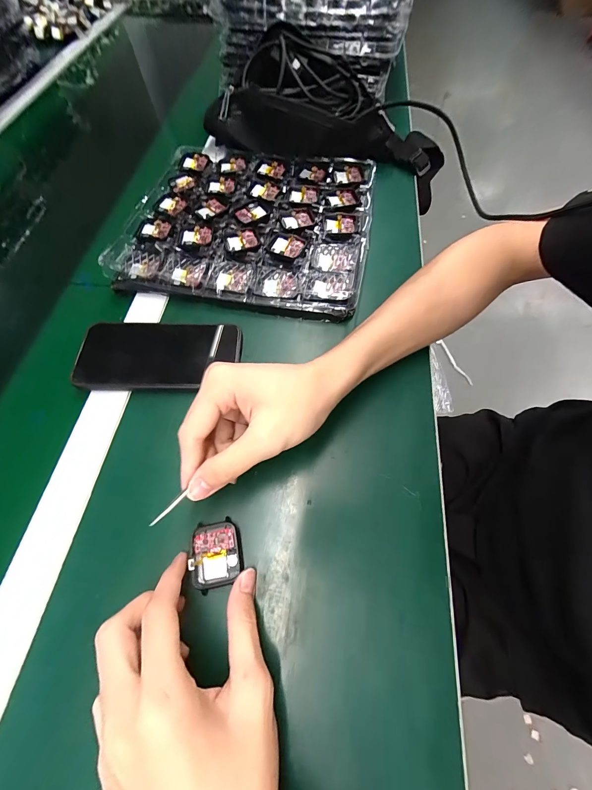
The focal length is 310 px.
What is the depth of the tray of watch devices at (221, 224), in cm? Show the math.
Opposite edges: (101, 255), (360, 289)
Real size ≈ 33.7 cm
Apparent size = √((360 - 101)² + (289 - 255)²) = 261 px
Depth = focal length × real size / apparent size = 310 × 33.7 / 261 = 40.0 cm
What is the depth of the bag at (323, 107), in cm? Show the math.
Opposite edges: (240, 75), (430, 205)
Real size ≈ 34.2 cm
Apparent size = √((430 - 240)² + (205 - 75)²) = 230 px
Depth = focal length × real size / apparent size = 310 × 34.2 / 230 = 46.1 cm
